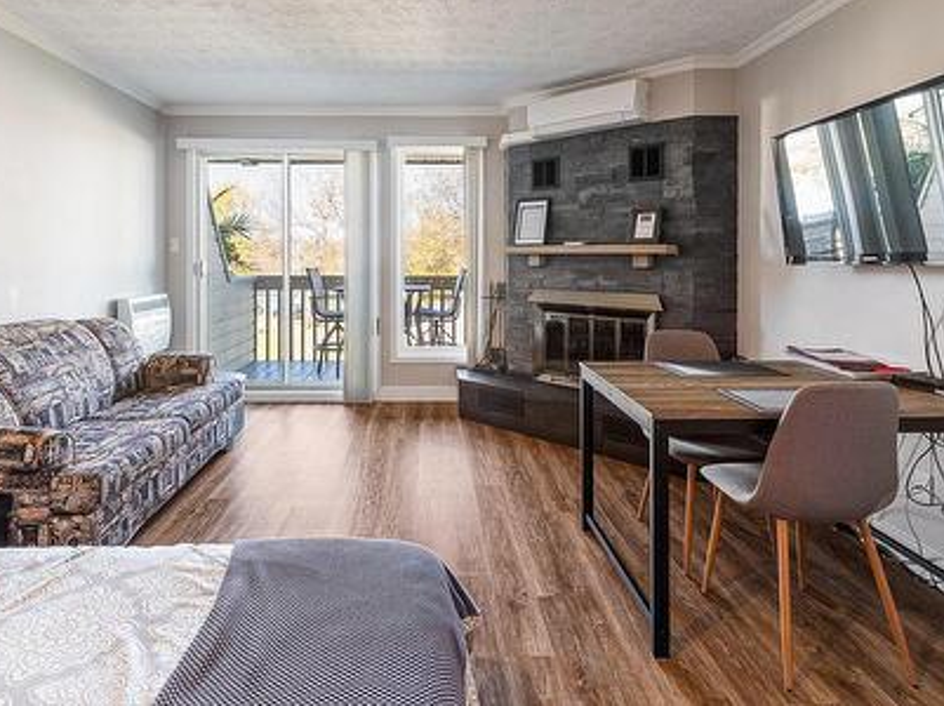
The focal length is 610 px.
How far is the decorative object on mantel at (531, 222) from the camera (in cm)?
462.9
